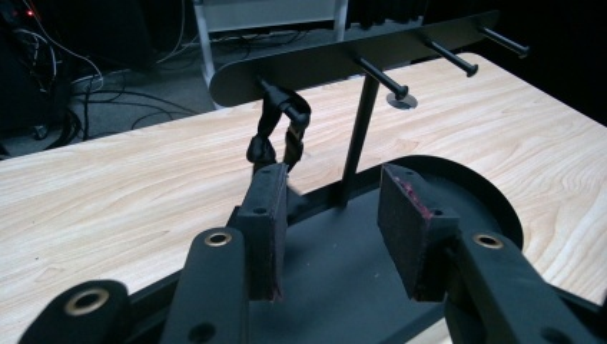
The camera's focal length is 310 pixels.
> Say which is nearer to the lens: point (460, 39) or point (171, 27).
point (460, 39)
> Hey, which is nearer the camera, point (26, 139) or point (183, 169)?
point (183, 169)
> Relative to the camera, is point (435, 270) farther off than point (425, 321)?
No.
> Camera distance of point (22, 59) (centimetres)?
118.9
